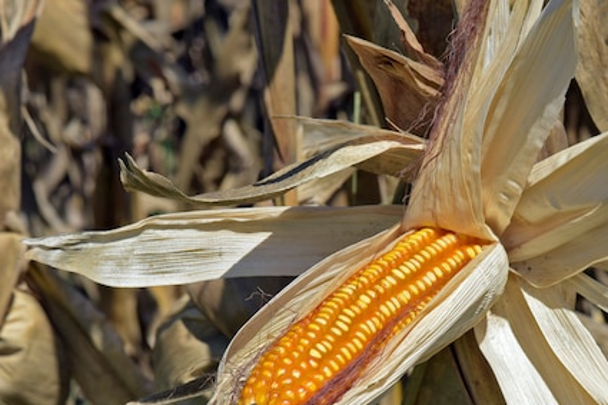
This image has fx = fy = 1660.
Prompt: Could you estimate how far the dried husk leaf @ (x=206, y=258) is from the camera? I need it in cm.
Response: It's roughly 76.6 centimeters from the lens.

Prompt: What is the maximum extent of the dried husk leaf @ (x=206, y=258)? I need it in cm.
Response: Estimated 17.0 centimeters.

